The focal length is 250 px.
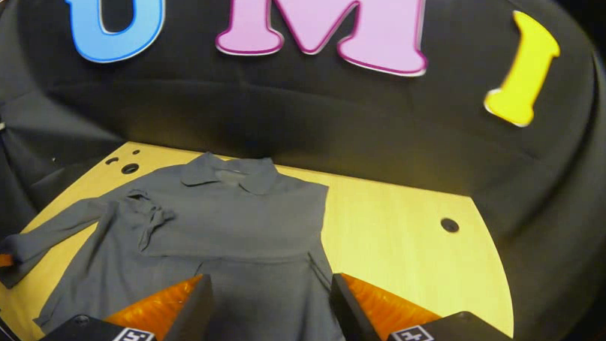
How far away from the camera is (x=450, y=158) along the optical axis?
506 mm

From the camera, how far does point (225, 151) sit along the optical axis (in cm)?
60.8

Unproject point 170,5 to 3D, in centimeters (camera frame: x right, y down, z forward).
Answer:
(-22.5, -34.9, 29.0)

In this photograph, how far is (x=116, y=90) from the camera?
1.475ft

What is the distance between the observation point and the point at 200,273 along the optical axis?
0.322m

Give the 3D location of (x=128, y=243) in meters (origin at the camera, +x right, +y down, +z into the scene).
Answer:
(-0.308, 0.150, 0.331)

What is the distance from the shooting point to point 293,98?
1.475 feet

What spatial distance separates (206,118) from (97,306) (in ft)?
1.630

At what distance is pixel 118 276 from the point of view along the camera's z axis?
10.57 inches

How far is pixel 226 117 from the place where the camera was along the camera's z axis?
51.0 centimetres

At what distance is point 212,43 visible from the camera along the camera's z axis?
359 millimetres

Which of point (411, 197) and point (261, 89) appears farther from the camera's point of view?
point (411, 197)

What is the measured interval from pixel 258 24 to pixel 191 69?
177 millimetres

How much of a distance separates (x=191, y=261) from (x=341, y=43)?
47.3 centimetres

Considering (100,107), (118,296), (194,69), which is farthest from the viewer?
(100,107)

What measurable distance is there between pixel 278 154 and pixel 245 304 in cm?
40.0

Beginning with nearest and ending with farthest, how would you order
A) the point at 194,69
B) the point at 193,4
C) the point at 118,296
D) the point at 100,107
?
the point at 118,296 → the point at 193,4 → the point at 194,69 → the point at 100,107

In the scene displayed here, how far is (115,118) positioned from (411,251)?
858 mm

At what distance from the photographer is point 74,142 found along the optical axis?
557 mm

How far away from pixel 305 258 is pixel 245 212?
0.159 metres

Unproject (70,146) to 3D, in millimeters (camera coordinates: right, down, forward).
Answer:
(-820, -108, 554)

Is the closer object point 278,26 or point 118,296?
point 118,296
